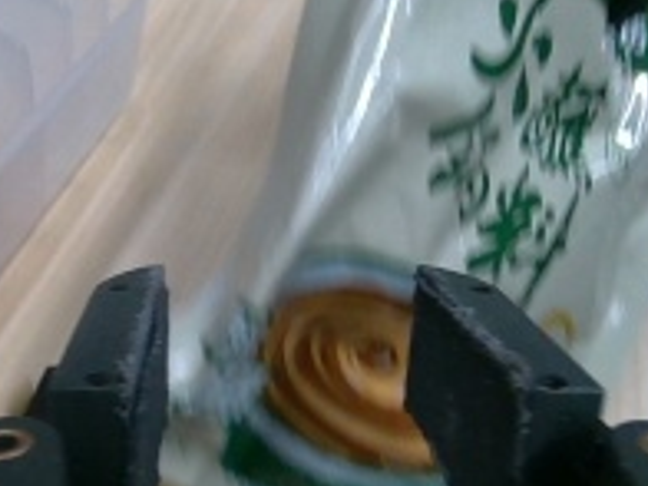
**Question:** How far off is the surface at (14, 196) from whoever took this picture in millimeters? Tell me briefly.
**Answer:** Somewhere near 185mm.

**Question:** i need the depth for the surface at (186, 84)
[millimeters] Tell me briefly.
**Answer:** 283mm.

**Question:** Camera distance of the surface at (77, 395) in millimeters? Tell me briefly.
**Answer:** 71mm from the camera.

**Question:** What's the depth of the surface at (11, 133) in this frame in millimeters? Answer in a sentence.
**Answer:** It's 187mm away.

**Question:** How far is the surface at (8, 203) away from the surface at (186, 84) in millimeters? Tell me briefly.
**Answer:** About 118mm, straight-line.

